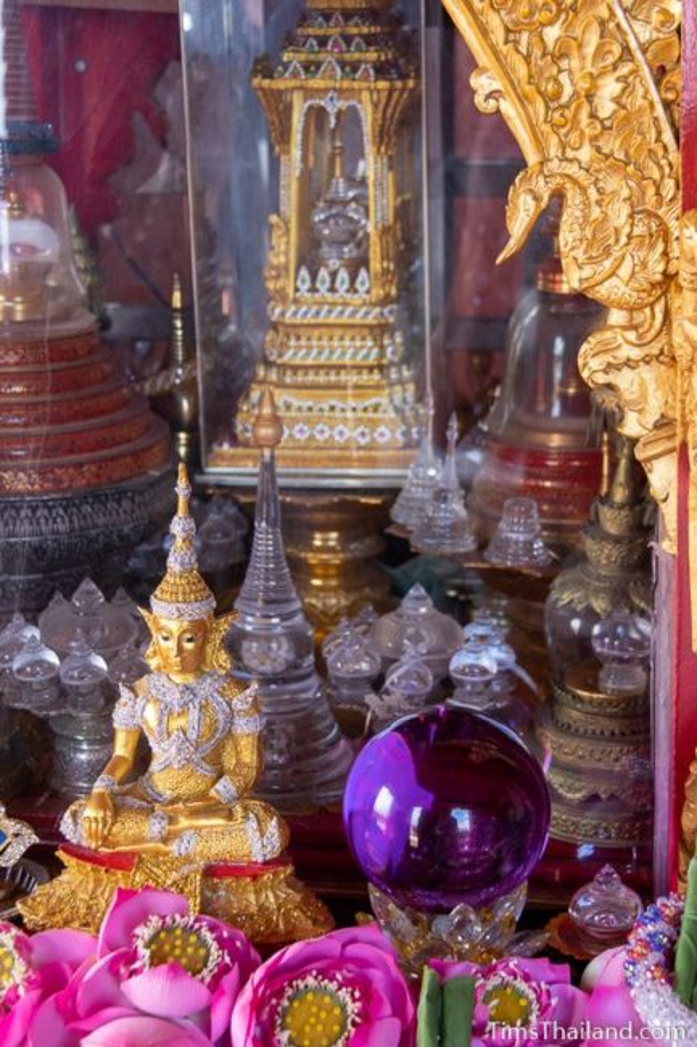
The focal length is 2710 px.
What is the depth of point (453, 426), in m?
1.692
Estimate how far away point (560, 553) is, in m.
1.607
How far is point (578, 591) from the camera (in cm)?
152.8
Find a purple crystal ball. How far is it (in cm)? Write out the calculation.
Position in the image: (446, 811)
Opposite edges: (343, 809), (549, 812)
Size in the image = sqrt((549 - 343)^2 + (812 - 809)^2) = 206 px
Actual size: about 9.8 cm
Distance = focal length * actual size / size in the image = 2710 * 9.8 / 206 = 128.9 cm
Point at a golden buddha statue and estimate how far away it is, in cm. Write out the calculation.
Position in the image: (184, 782)
Opposite edges: (181, 466), (193, 907)
Size in the image = sqrt((193 - 181)^2 + (907 - 466)^2) = 441 px
Actual size: about 21.6 cm
Distance = focal length * actual size / size in the image = 2710 * 21.6 / 441 = 132.7 cm
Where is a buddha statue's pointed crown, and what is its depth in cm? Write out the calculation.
Position in the image: (182, 567)
Opposite edges: (182, 466), (182, 619)
Size in the image = 619 - 466 = 153 px
Actual size: about 7.4 cm
Distance = focal length * actual size / size in the image = 2710 * 7.4 / 153 = 131.1 cm
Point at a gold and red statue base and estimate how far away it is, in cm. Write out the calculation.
Position in the image: (203, 889)
Opposite edges: (29, 896), (329, 912)
Size in the image = sqrt((329 - 29)^2 + (912 - 896)^2) = 300 px
Actual size: about 14.7 cm
Distance = focal length * actual size / size in the image = 2710 * 14.7 / 300 = 132.8 cm
